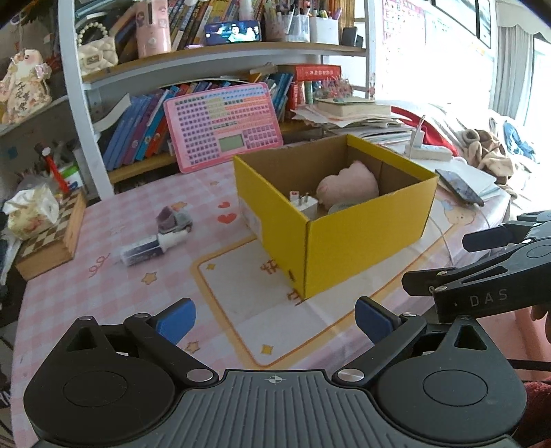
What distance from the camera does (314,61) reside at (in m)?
0.935

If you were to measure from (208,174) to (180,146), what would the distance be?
0.375 feet

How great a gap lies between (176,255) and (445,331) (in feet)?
1.268

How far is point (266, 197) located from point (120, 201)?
449 mm

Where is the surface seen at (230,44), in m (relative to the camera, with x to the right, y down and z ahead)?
(-0.125, -0.523, 0.544)

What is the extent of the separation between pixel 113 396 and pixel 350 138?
512 millimetres

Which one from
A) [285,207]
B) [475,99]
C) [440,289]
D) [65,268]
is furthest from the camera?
[475,99]

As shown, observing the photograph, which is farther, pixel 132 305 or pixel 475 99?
pixel 475 99

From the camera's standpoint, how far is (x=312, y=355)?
25.6 centimetres

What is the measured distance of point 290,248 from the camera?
29.6 centimetres

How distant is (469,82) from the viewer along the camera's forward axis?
1.596m

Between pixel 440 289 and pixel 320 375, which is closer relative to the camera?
pixel 320 375

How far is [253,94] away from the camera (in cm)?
68.1

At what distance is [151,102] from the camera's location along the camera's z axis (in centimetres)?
58.6

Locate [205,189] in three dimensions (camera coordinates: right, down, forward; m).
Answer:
(-0.161, -0.111, 0.562)

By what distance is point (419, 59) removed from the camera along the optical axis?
3.928 ft

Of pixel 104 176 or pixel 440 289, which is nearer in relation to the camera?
pixel 440 289

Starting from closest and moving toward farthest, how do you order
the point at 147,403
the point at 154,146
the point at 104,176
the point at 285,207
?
the point at 147,403
the point at 285,207
the point at 104,176
the point at 154,146

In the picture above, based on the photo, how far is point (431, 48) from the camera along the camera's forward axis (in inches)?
46.63

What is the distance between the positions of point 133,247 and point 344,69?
1.165 metres

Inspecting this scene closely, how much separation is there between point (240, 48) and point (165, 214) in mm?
520

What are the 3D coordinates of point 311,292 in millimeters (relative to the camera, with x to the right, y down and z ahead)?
(44, 66, 312)

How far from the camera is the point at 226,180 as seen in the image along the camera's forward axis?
59.1 centimetres
